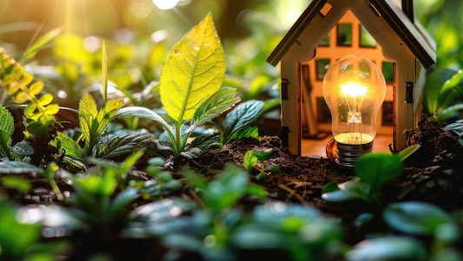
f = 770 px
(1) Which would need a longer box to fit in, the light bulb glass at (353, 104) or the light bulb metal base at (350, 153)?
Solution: the light bulb glass
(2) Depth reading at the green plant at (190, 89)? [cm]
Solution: about 60.4cm
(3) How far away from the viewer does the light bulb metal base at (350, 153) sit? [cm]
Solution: about 61.8cm
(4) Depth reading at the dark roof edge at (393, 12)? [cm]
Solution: about 61.3cm
